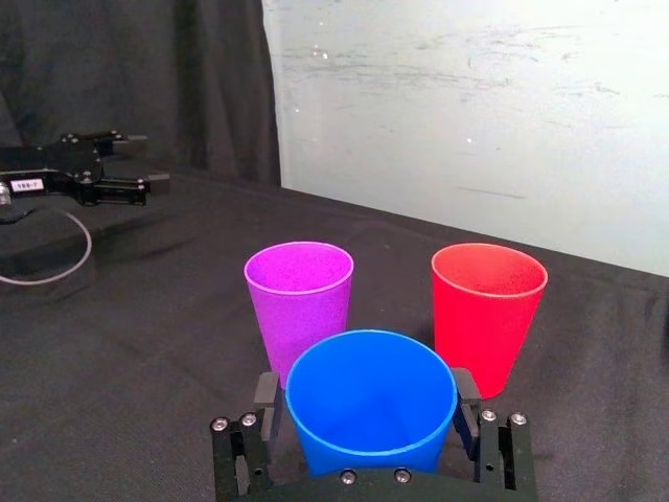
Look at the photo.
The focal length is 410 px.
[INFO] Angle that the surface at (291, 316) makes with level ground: 84°
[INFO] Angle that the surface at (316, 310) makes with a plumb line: 6°
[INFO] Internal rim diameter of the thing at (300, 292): 60 mm
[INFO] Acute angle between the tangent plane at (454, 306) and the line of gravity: 8°
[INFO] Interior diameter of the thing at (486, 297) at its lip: 62 mm
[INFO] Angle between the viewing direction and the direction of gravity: 64°
